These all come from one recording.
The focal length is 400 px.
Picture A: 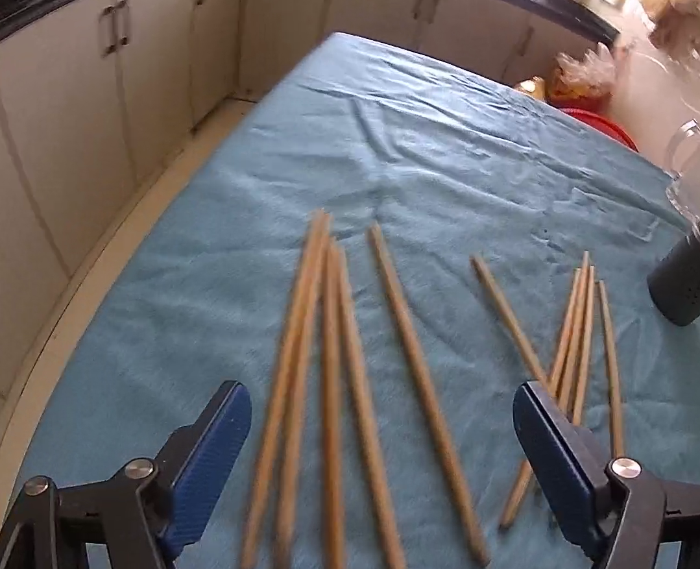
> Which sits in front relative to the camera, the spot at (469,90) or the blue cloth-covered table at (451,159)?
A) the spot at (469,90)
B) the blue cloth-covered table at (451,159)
B
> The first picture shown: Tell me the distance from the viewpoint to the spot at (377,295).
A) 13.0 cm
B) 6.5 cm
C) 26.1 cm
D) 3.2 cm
C
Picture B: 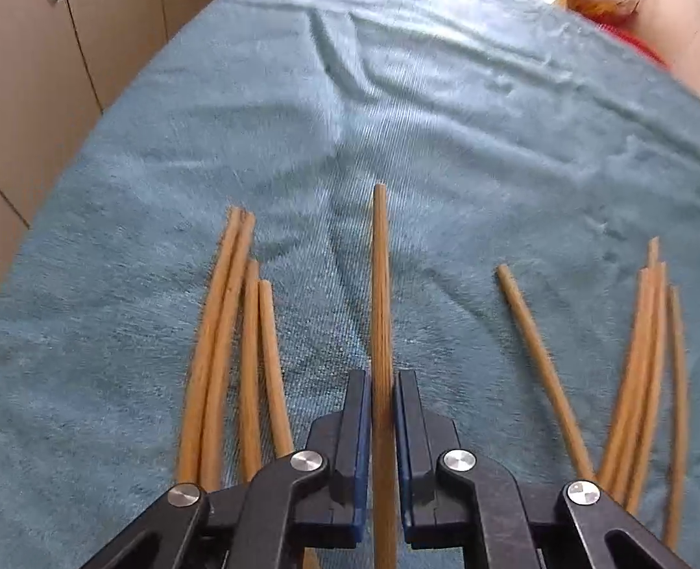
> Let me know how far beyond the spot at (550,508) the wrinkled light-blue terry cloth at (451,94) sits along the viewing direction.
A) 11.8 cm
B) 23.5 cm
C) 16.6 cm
C
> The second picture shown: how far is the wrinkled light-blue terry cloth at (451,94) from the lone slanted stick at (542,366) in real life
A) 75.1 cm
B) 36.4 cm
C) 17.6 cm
C
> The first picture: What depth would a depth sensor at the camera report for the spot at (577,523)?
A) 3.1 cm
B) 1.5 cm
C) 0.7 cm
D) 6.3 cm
D
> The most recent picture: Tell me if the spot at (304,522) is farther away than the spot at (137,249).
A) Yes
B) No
B
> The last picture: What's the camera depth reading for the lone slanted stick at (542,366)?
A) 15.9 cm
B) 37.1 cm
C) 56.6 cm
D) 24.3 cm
A
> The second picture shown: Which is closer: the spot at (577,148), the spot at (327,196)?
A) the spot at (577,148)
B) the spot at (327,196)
B
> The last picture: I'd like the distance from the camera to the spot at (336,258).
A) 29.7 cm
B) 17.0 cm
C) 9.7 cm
B
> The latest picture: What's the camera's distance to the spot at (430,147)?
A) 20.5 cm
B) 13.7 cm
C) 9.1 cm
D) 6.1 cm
A
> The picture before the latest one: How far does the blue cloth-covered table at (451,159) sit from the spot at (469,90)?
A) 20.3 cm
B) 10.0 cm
A
